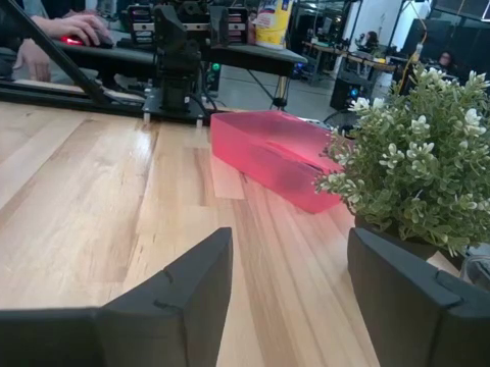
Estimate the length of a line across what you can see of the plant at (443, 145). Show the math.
Actual size ≈ 12.8 cm
Edges: (422, 239), (458, 85)
Apparent size = √((458 − 422)² + (239 − 85)²) = 158 px
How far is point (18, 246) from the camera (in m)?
0.31
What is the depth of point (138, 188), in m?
0.44
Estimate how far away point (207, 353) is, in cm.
7.3
